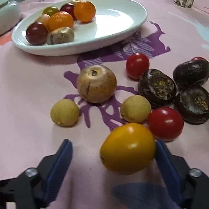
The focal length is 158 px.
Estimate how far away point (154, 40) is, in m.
0.24
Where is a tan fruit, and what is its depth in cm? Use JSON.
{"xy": [96, 84], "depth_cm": 14.6}
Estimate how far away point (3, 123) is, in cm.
14.9
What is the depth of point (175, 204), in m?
0.10
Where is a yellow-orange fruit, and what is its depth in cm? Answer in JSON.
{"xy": [128, 148], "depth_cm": 10.1}
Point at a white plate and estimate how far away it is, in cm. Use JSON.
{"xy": [126, 23], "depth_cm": 26.9}
